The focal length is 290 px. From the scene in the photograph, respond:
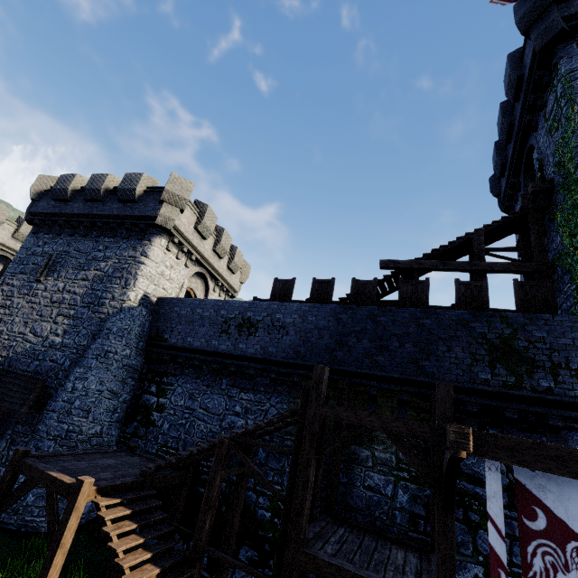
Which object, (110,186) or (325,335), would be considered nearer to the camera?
(325,335)

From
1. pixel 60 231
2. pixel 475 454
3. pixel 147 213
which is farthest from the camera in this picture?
pixel 60 231

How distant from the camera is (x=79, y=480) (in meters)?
7.09

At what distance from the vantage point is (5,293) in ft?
54.2

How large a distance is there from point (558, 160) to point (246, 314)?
43.3 feet

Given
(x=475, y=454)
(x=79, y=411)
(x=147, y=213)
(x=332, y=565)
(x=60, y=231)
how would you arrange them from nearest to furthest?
(x=475, y=454), (x=332, y=565), (x=79, y=411), (x=147, y=213), (x=60, y=231)

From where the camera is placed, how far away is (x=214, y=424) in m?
12.2

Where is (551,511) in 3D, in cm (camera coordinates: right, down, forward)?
(388, 329, 427)

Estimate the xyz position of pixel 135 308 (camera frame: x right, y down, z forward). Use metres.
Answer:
(-7.76, 0.98, 14.65)

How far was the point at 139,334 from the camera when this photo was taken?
14.5m

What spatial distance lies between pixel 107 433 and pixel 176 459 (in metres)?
6.01

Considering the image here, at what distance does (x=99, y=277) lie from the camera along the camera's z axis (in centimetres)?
1550

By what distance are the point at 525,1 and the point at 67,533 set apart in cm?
2309

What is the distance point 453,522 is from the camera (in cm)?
568

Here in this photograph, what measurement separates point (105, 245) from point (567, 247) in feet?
67.9

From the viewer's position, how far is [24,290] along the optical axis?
642 inches

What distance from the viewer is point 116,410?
13086 mm

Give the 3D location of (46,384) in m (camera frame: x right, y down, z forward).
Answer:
(-11.33, 4.45, 13.50)

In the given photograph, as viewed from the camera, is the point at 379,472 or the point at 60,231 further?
the point at 60,231

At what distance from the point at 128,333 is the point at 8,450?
674 centimetres

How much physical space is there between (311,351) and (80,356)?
11.0 metres

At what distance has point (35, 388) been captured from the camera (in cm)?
1305

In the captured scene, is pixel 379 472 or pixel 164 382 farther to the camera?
pixel 164 382
